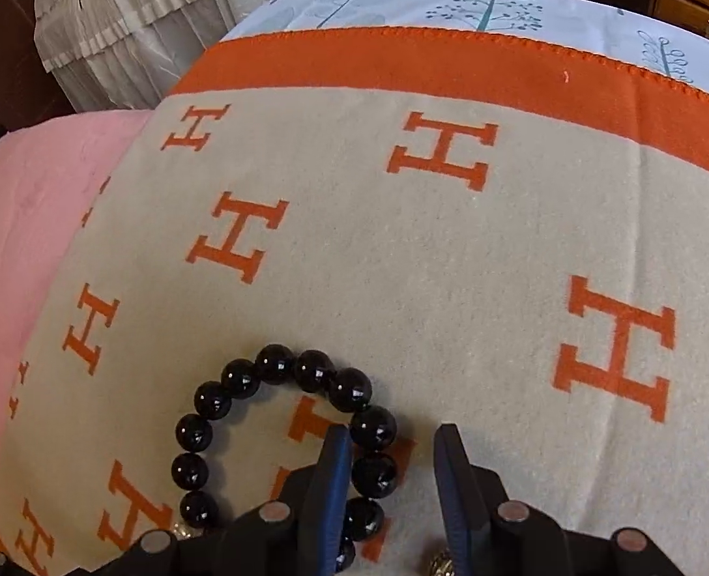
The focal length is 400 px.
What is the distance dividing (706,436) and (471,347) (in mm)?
98

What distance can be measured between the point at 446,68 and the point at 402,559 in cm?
24.1

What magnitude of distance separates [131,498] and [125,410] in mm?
43

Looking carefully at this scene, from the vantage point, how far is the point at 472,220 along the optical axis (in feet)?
0.509

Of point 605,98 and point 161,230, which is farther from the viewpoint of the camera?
point 161,230

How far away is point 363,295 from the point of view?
0.506ft

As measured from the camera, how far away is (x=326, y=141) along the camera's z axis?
0.653 feet

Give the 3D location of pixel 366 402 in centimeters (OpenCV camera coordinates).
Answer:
(0.4, 3.8, 12.9)

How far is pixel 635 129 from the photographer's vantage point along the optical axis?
6.06 inches

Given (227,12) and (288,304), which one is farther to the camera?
(227,12)

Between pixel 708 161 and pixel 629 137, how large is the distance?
0.047m

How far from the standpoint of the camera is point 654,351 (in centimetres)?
11.2

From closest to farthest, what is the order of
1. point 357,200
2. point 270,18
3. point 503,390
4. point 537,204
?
point 503,390, point 537,204, point 357,200, point 270,18

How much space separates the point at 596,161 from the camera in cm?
15.2

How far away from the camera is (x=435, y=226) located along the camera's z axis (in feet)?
0.521

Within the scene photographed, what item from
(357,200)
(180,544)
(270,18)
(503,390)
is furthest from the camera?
(270,18)

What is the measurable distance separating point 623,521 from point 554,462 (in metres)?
0.034

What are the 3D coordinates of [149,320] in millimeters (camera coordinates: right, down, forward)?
(-104, 14, 183)

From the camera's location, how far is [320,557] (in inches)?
2.58

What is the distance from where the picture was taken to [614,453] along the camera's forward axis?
103 millimetres

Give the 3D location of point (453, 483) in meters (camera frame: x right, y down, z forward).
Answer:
(0.023, 0.046, 0.084)

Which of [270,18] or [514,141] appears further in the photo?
[270,18]

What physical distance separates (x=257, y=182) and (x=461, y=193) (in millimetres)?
104
